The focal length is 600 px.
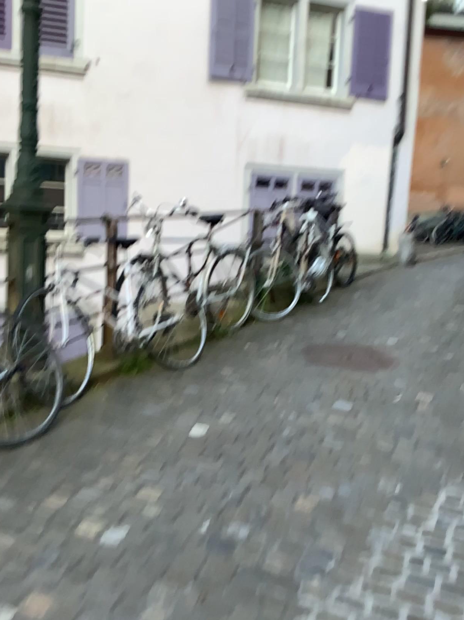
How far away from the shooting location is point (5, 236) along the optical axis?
3.28 m

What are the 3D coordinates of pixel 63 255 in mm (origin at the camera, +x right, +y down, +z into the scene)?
(-940, -300, 3367)

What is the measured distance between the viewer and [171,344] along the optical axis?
173 inches

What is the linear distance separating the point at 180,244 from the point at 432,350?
2.05 metres

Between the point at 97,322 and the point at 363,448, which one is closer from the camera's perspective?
the point at 363,448

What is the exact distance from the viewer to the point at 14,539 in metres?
2.15

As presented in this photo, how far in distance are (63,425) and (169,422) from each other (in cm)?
53

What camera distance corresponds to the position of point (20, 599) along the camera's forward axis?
186 centimetres

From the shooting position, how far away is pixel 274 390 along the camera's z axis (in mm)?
3659

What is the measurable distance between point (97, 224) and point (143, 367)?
0.98 metres

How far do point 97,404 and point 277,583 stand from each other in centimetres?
166

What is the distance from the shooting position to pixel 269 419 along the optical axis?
324 centimetres

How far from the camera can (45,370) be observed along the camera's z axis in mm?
3310

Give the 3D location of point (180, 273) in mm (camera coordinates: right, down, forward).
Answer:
(-363, -259, 4248)

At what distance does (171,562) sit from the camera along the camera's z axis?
2.05m

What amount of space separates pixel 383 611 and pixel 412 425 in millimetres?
1501

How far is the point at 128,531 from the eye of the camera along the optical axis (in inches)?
87.2

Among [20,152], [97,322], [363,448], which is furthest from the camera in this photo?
[97,322]

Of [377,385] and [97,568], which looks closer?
[97,568]

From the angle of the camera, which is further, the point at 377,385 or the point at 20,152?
the point at 377,385

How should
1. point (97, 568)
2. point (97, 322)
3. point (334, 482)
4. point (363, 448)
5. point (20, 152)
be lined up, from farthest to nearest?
point (97, 322), point (20, 152), point (363, 448), point (334, 482), point (97, 568)

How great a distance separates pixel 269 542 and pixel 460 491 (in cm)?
94

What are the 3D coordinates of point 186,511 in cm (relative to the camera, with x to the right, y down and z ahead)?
(-18, 77, 236)
